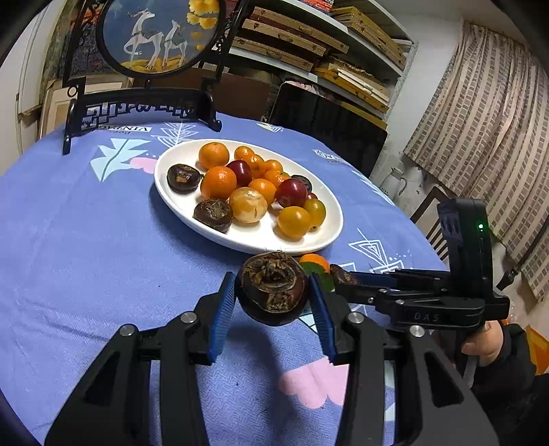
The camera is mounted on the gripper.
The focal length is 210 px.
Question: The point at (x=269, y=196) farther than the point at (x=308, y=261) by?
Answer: Around 68 millimeters.

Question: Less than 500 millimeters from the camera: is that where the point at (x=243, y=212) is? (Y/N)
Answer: Y.

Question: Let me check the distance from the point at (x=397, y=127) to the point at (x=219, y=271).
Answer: Around 1901 millimeters.

